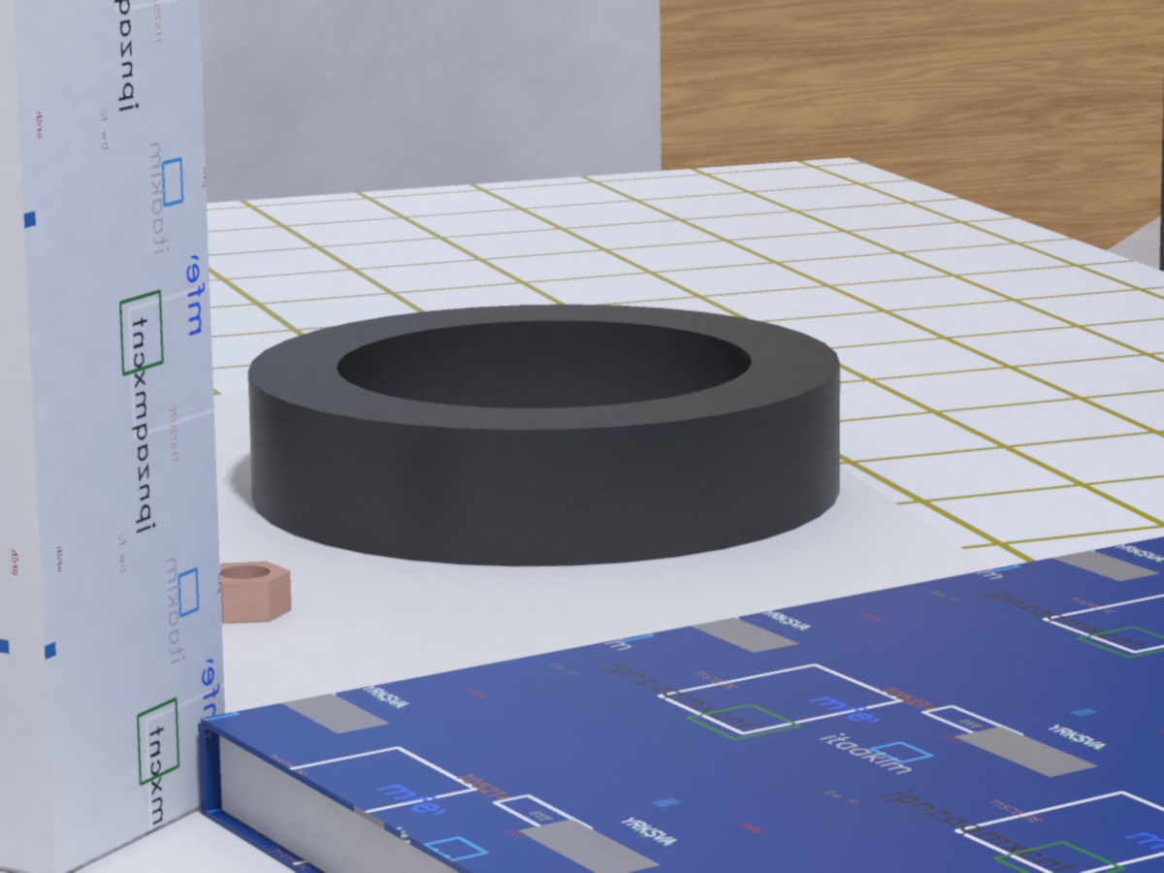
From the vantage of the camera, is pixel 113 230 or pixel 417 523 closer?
pixel 113 230

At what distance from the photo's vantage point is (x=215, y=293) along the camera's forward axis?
0.891 meters

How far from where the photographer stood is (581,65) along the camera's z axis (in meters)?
1.238

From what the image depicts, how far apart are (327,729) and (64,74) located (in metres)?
0.096

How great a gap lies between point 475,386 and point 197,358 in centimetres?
22.0

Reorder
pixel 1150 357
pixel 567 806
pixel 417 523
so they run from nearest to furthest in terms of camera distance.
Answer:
pixel 567 806
pixel 417 523
pixel 1150 357

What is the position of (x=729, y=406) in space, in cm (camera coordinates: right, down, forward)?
(2.6, -0.5, 65.0)

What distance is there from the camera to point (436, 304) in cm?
87.5

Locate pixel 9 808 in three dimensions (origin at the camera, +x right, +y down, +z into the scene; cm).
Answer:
(-7.5, 4.9, 49.3)

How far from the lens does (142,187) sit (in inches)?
19.37

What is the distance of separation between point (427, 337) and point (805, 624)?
18.1cm

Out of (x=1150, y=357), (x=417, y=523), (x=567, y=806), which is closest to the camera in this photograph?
(x=567, y=806)

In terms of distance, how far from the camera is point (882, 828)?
0.465 meters

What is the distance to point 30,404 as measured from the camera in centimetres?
47.7

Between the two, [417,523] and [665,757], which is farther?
[417,523]

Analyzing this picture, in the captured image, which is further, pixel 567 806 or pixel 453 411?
pixel 453 411

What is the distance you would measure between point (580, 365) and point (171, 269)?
0.764 feet

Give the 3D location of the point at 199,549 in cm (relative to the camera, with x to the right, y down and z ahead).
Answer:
(-5.2, 1.5, 51.2)

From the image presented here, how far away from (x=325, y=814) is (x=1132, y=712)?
11.1 cm

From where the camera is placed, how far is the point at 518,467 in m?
0.637

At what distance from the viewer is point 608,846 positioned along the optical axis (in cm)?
46.0

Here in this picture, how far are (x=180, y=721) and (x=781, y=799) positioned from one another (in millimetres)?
88

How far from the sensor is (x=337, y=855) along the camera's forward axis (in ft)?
1.599
